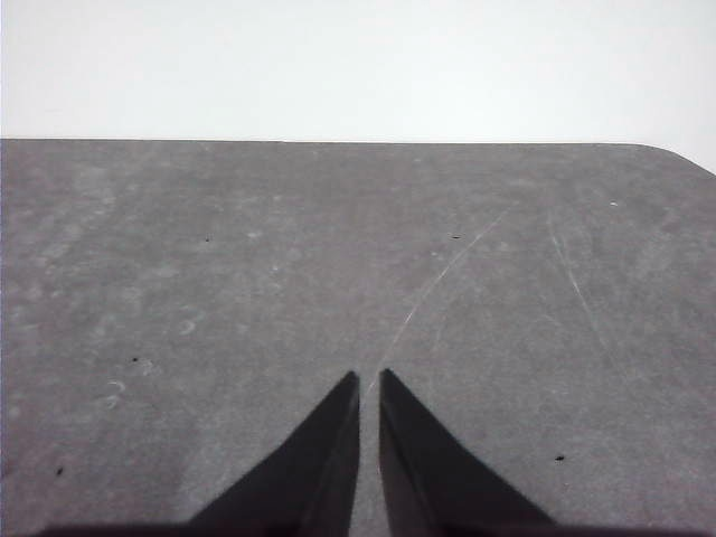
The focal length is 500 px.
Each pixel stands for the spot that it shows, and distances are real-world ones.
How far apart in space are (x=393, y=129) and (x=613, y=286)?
1.251 ft

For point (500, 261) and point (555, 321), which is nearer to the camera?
point (555, 321)

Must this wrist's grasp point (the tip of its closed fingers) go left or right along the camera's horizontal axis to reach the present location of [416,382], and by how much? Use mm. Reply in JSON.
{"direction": "right", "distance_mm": 29}

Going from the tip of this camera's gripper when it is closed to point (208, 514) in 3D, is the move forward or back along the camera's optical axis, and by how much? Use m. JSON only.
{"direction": "back", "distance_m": 0.054}

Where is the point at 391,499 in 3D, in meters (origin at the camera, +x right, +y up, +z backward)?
(0.005, -0.049, -0.106)

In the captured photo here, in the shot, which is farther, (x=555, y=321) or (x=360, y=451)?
(x=555, y=321)

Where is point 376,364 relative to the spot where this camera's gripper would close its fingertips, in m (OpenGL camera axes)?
(0.005, -0.033, -0.199)

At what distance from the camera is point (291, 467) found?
80 mm

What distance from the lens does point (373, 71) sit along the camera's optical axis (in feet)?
2.122

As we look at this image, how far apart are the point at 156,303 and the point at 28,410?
4.26 inches

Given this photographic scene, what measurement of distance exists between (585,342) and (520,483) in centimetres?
13.4

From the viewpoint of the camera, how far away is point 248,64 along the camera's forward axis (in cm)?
63.4

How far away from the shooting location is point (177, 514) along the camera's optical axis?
231mm

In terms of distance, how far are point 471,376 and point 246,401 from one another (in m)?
0.137

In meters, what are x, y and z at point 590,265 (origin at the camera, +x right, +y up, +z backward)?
(0.194, 0.001, -0.440)

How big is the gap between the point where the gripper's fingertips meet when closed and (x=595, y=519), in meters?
0.178

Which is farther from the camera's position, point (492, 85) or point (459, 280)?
point (492, 85)

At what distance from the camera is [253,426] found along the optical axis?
27.5cm

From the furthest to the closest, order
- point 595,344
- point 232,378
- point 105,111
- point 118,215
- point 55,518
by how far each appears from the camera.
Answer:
point 105,111
point 118,215
point 595,344
point 232,378
point 55,518

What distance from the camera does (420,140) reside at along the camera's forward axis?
706 mm

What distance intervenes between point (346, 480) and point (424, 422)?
0.067 ft

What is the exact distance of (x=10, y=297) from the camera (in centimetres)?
36.5

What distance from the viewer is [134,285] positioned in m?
0.385

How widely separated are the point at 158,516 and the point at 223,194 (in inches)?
14.49

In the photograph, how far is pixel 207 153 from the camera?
64.7cm

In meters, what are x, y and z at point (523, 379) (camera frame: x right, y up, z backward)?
(0.097, -0.070, -0.315)

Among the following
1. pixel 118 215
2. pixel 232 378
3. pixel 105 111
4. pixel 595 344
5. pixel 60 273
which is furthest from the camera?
pixel 105 111
